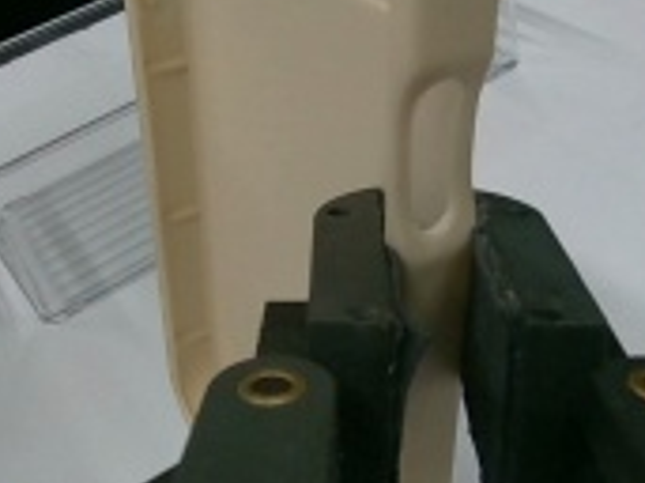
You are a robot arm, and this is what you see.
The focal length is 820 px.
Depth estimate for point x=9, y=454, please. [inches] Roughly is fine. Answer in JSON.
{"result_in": 11}
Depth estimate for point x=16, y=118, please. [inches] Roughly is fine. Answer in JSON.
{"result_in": 16}
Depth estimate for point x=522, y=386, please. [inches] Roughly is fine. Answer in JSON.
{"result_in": 3}
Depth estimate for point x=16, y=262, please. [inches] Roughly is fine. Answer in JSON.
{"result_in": 13}
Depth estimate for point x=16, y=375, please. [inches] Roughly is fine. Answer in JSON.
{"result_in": 12}
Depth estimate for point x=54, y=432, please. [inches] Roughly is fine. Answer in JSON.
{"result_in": 11}
